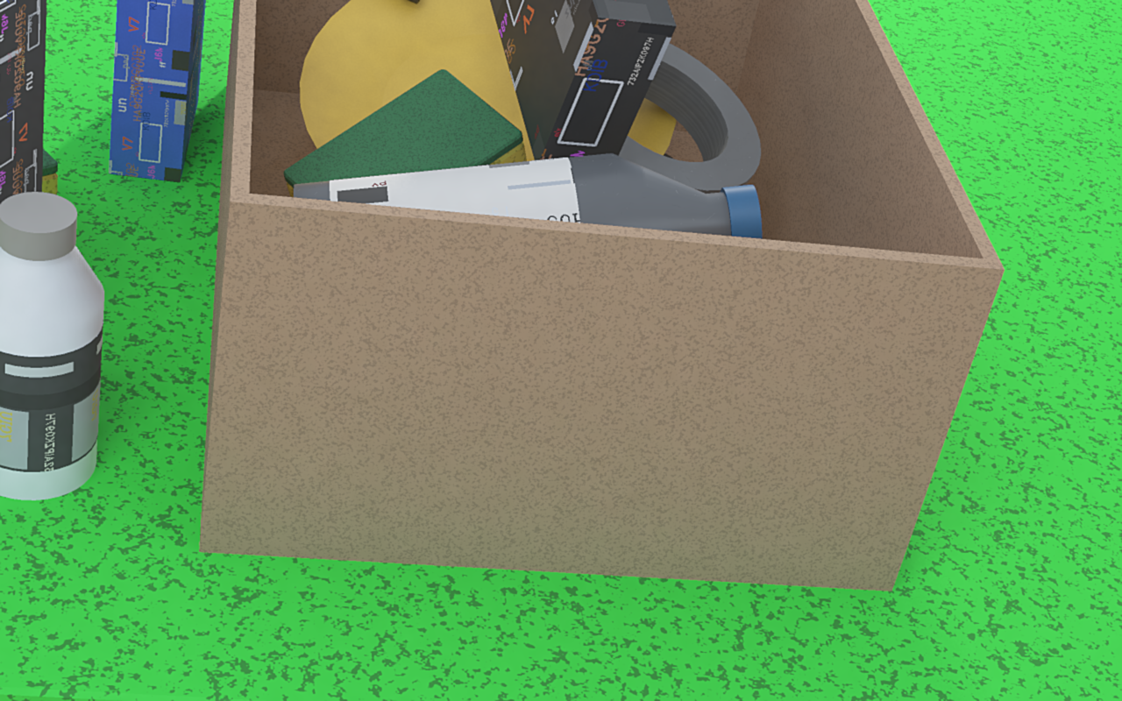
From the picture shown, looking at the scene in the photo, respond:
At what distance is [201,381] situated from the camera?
0.928 metres

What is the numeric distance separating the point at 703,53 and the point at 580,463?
411mm

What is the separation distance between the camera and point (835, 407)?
82.5cm

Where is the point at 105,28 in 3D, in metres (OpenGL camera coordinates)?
(-0.267, 0.189, -1.187)

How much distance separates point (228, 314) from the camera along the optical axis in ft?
2.516

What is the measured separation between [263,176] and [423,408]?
315 mm

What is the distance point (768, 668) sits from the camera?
2.741 feet

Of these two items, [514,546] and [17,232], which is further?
[514,546]

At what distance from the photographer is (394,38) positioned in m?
1.061

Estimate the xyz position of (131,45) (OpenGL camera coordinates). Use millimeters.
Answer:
(-215, 153, -1015)

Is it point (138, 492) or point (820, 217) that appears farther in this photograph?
point (820, 217)

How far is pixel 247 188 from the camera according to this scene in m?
0.747

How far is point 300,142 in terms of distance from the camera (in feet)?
3.649

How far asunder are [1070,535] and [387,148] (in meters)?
0.367

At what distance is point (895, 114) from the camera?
2.990 ft

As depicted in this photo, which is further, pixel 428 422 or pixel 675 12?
pixel 675 12

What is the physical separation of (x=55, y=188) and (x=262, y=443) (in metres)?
0.263
